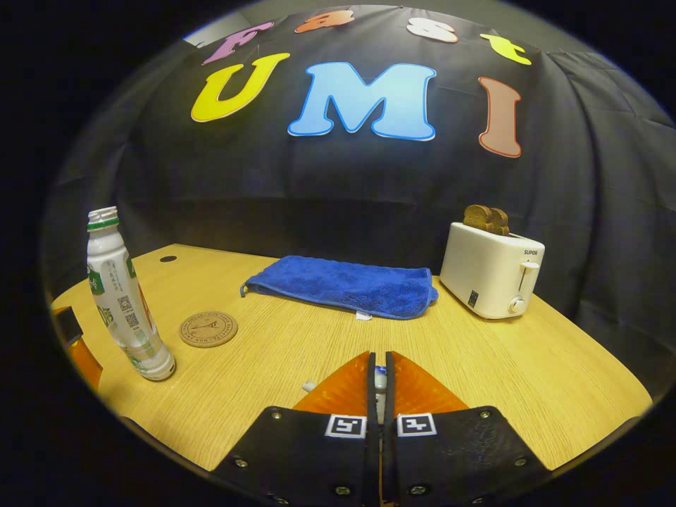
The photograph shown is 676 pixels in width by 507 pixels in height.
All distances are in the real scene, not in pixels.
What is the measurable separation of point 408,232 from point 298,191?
0.995 feet

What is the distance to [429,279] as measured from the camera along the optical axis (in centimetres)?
43.0

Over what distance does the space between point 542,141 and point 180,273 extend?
114.2 cm

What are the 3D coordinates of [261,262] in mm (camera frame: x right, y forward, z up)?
(-209, 587, -26)

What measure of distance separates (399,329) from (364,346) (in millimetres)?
72

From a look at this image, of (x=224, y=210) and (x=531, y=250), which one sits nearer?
(x=531, y=250)

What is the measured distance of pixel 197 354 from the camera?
214 millimetres

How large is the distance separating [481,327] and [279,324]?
320 mm

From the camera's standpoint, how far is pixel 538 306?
33.6cm

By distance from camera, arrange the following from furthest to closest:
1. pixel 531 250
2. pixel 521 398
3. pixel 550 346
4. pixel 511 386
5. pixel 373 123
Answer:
pixel 373 123 → pixel 531 250 → pixel 550 346 → pixel 511 386 → pixel 521 398

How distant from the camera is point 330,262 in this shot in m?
0.54

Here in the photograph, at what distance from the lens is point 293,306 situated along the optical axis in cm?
37.0

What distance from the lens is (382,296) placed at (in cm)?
36.9

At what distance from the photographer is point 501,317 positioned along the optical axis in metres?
0.30

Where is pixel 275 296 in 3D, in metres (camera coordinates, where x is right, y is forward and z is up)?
(-0.119, 0.406, -0.089)

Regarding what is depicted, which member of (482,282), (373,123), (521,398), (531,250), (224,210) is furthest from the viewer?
(224,210)

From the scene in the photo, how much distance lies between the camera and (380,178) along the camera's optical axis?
51.4 cm

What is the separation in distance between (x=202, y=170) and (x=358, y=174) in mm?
472

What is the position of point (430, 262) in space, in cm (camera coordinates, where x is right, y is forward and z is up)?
(24.9, 57.1, -2.6)

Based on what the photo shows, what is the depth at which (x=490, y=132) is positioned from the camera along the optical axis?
0.44m

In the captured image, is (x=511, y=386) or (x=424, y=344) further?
(x=424, y=344)

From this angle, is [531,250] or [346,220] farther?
[346,220]

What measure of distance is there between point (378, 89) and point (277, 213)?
46.2 cm
